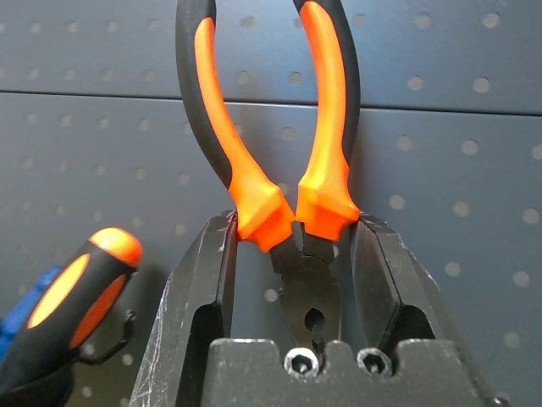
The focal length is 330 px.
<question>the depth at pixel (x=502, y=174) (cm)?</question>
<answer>It's roughly 13.3 cm from the lens.</answer>
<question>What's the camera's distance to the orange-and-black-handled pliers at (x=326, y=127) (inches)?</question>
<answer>Estimated at 3.7 in.</answer>
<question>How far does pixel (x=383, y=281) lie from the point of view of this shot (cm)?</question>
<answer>It's about 8.1 cm away.</answer>
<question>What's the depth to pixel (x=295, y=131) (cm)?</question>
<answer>Pixel (x=295, y=131) sits about 15.6 cm away.</answer>
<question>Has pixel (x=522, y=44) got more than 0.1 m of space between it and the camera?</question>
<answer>Yes</answer>
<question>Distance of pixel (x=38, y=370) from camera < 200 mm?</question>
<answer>Yes</answer>
